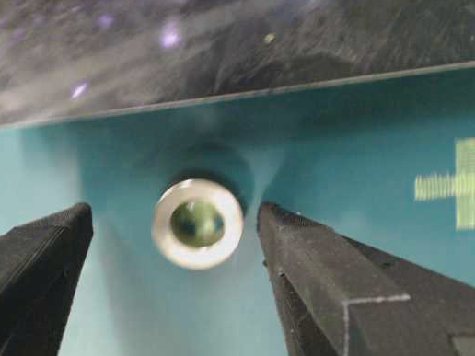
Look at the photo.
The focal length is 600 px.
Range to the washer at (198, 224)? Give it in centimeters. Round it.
The range from the camera to the washer at (198, 224) is 17 centimeters.
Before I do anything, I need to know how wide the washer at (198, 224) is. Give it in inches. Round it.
To grasp the washer at (198, 224), the gripper must open about 1 inch.
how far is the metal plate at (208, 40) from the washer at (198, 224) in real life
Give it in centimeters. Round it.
Between the washer at (198, 224) and the metal plate at (208, 40), the distance is 6 centimeters.
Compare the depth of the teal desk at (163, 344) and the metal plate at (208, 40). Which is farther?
Of the pair the teal desk at (163, 344) and the metal plate at (208, 40), the one farther out is the teal desk.
